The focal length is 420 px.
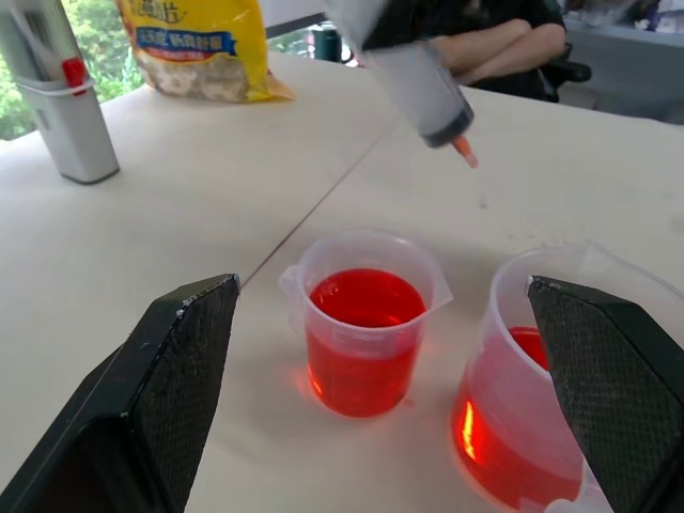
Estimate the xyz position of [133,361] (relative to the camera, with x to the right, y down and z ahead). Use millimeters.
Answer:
(-31, 16, 63)

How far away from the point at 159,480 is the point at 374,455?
0.193 metres

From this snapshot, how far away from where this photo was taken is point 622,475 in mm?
67

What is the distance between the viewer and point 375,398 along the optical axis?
234mm

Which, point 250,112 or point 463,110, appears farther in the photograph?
point 250,112

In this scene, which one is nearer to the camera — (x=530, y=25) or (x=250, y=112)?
(x=250, y=112)

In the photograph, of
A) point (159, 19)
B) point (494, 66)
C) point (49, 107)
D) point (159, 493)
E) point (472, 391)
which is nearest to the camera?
point (159, 493)

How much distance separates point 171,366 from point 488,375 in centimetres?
15.1

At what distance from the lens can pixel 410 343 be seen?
213 millimetres

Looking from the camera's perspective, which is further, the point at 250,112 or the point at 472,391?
the point at 250,112

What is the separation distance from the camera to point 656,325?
0.070 meters

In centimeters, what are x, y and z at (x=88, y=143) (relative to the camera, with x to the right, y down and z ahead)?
(-24.2, -11.1, 40.6)

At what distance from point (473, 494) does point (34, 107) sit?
1.543ft

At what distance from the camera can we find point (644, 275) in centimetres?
19.5

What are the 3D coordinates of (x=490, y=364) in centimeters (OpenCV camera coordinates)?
(6.5, 4.6, 18.1)

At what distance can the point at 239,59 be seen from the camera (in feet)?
1.790

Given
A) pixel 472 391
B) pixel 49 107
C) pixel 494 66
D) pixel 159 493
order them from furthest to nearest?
pixel 494 66 > pixel 49 107 > pixel 472 391 > pixel 159 493

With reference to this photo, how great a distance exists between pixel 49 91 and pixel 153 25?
0.677 ft

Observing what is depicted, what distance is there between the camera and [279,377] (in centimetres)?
26.8

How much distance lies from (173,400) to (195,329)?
0.013 metres

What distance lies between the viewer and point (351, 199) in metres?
0.423

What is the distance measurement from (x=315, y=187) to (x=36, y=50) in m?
0.267

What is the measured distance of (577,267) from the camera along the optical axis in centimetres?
21.3
